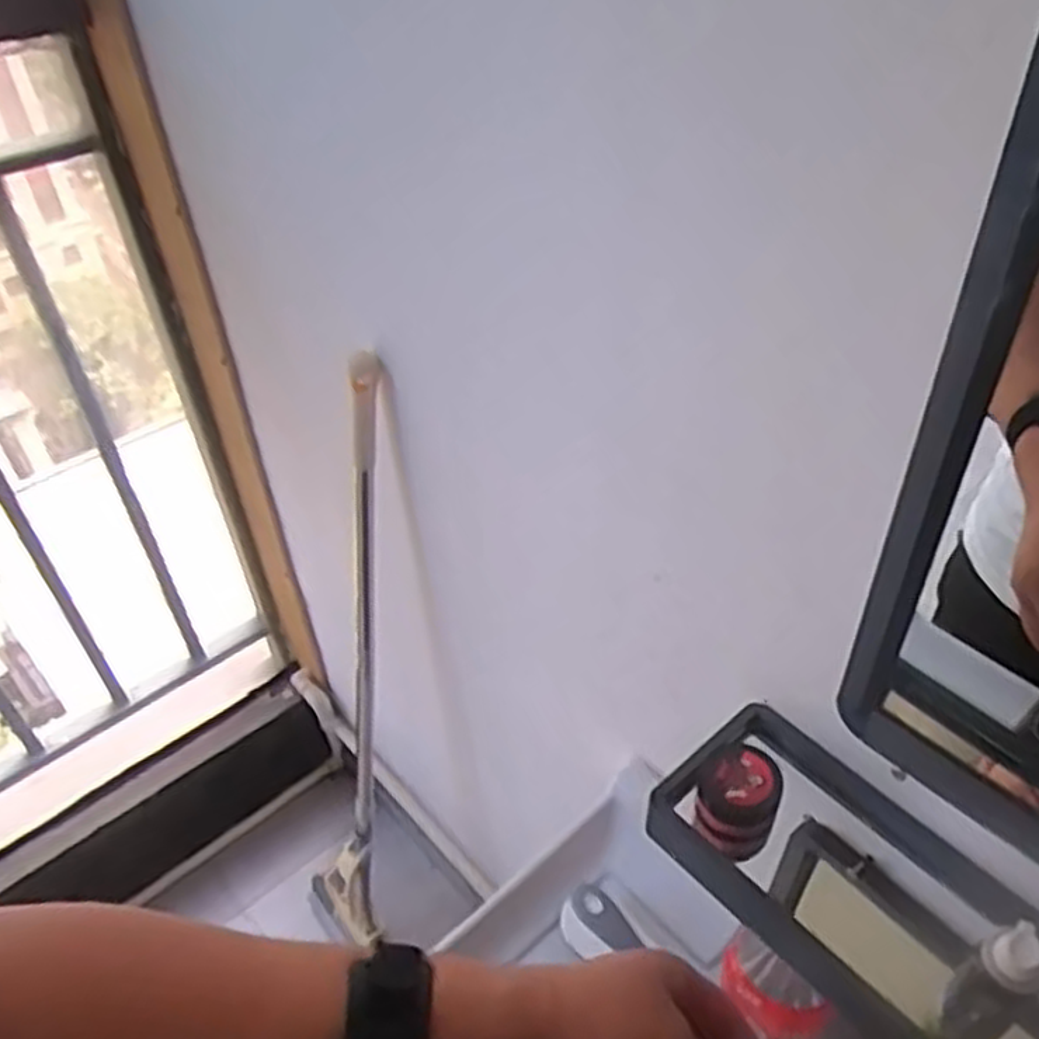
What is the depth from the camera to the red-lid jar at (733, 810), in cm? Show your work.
Edge pixels: (738, 742), (738, 863)
Physical size across the line of sight ≈ 8.3 cm
Size in the image = 863 − 742 = 121 px
Focal length ≈ 930 px
Depth = focal length × physical size / size in the image = 930 × 8.3 / 121 = 63.8 cm
